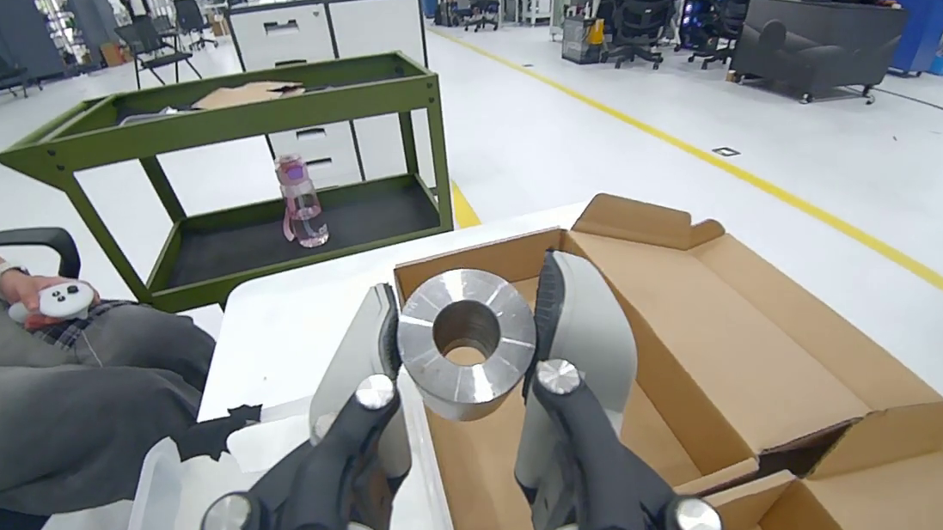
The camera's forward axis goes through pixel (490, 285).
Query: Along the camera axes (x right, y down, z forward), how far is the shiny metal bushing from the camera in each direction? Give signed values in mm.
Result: (-5, 6, 119)
